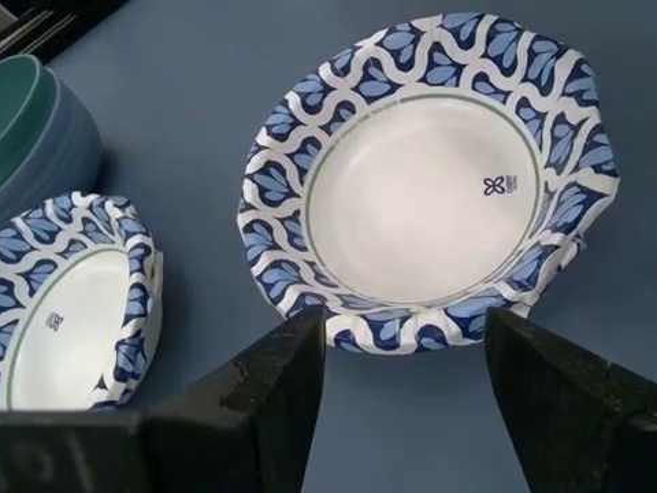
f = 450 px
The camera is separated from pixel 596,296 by 19.7 cm.
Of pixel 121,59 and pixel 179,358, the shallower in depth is pixel 179,358.
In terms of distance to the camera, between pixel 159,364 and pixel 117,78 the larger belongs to pixel 117,78.
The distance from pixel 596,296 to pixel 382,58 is 17.6 cm.
